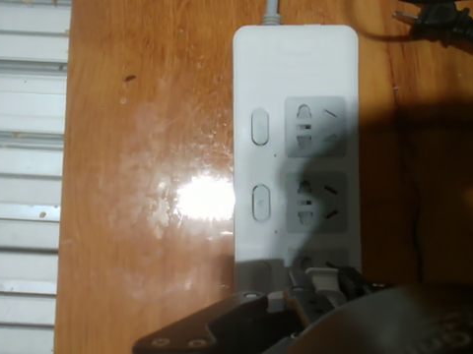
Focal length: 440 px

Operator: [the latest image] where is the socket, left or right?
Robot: right
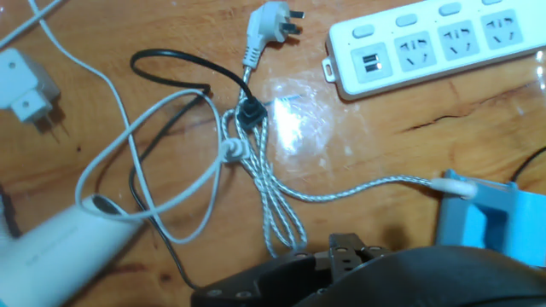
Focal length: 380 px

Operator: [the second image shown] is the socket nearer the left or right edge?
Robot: right
